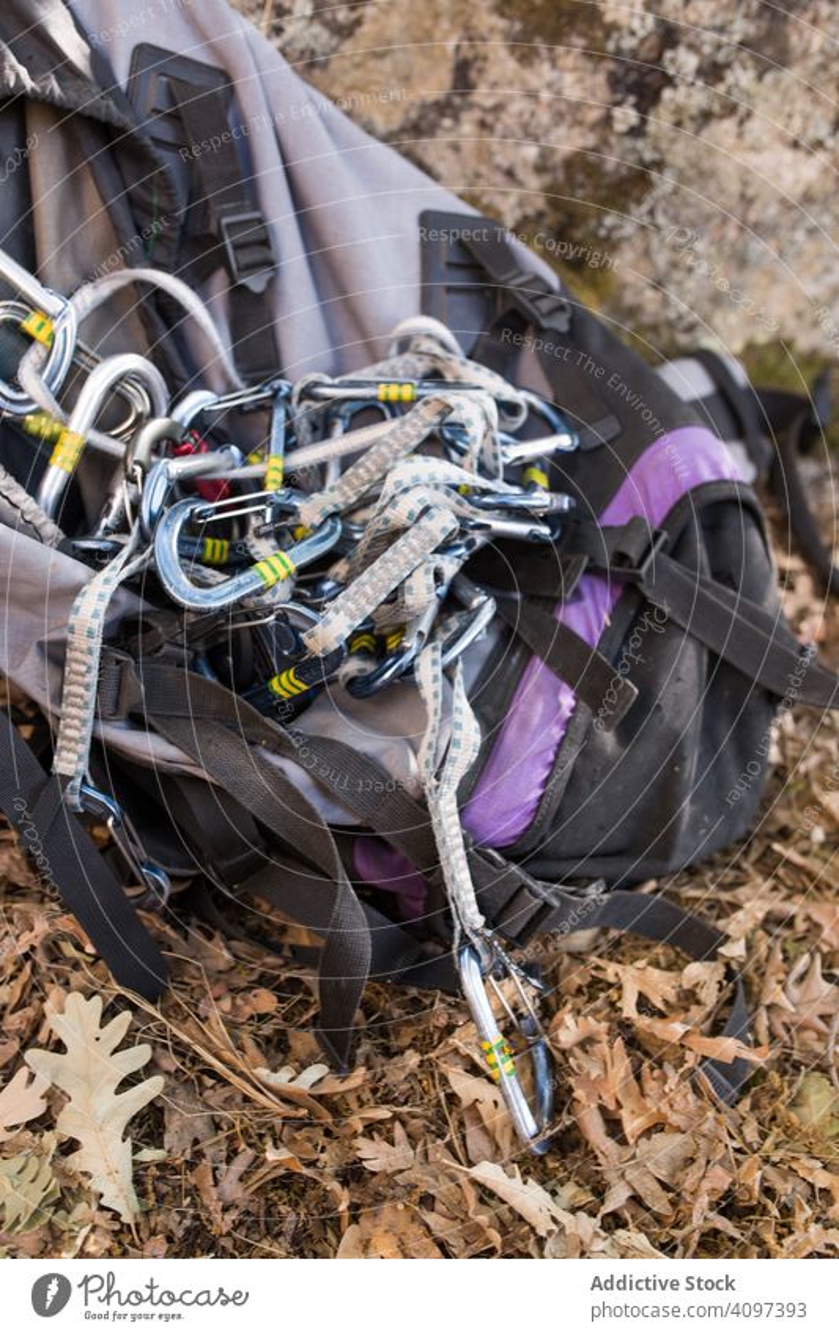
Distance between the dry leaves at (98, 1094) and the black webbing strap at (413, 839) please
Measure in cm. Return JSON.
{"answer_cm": 17}
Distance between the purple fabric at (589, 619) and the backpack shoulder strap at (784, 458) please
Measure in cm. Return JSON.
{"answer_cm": 25}
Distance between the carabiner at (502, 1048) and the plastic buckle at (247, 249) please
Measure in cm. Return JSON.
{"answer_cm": 40}
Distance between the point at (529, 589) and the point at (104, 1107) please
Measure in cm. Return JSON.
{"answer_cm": 31}
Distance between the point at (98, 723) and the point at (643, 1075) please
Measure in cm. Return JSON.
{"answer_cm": 29}
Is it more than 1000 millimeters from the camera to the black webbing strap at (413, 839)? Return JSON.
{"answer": false}
